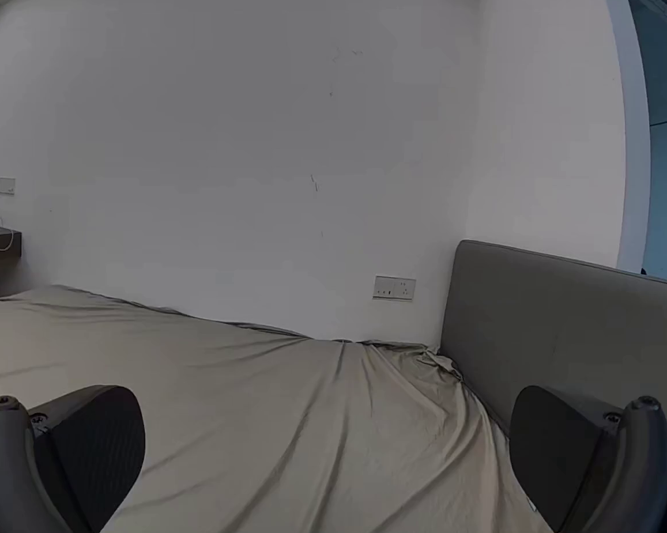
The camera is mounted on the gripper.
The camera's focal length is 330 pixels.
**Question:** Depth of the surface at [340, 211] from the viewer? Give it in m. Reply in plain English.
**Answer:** Looks like 1.333 metres.

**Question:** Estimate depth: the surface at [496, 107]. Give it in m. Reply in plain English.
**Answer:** Its depth is about 1.117 metres.

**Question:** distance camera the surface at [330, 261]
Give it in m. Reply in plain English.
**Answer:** It's 1.365 metres away.

